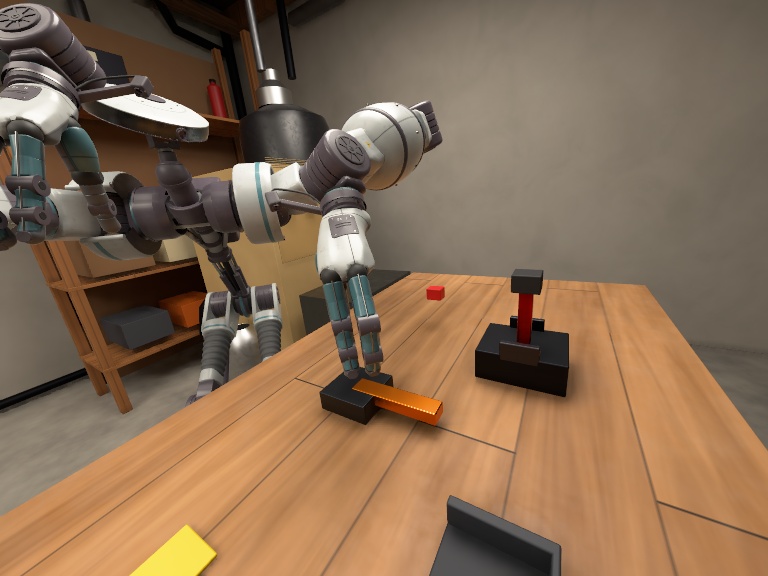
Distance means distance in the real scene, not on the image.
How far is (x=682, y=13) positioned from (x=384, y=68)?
1775 millimetres

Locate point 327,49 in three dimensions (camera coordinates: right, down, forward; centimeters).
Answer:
(-49.1, -207.4, 252.0)

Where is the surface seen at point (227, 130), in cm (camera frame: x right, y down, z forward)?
(-124.9, -125.7, 231.3)

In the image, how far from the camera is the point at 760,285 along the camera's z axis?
1.63 meters

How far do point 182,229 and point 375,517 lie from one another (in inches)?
37.44

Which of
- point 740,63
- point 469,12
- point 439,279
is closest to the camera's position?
point 439,279

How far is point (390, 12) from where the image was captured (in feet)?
7.15

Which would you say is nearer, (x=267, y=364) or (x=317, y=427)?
(x=317, y=427)

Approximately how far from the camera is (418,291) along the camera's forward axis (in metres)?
0.92

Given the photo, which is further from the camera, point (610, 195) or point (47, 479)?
point (610, 195)

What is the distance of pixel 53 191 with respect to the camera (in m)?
0.66

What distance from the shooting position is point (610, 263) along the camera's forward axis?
194.7cm

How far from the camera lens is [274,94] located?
1.92m

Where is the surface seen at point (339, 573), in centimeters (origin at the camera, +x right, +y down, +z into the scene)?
(-3.7, 23.4, 23.8)

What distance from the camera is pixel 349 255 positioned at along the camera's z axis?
330 mm

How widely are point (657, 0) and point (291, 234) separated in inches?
89.29

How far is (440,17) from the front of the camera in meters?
2.02

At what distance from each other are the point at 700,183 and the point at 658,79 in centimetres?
62.1

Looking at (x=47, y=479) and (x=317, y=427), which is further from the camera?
(x=47, y=479)

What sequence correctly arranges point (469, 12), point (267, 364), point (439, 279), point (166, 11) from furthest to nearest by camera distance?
point (166, 11), point (469, 12), point (439, 279), point (267, 364)

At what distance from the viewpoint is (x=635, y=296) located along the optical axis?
0.72 metres

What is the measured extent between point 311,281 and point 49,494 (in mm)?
1363

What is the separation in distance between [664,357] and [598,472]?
30.5cm
